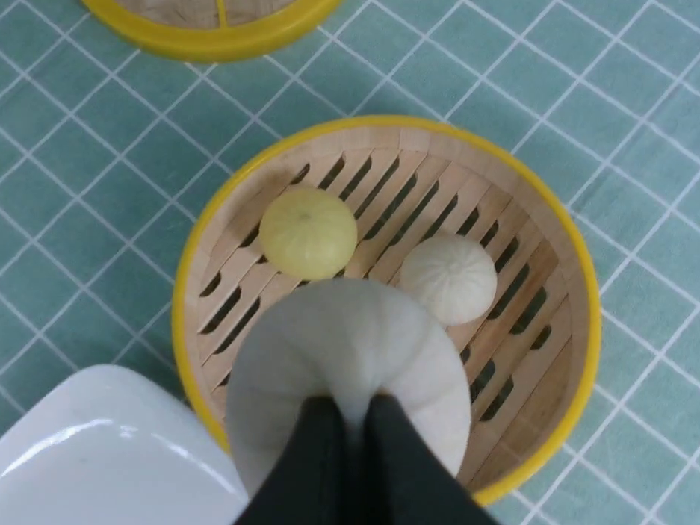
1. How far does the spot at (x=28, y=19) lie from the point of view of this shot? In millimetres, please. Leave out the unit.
489
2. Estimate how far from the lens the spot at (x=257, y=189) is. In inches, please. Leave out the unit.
15.3
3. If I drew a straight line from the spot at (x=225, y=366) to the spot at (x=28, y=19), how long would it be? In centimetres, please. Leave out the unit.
30.6
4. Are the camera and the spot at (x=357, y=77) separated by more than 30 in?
No
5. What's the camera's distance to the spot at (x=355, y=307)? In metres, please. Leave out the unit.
0.118
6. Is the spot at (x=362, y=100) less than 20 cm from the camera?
No
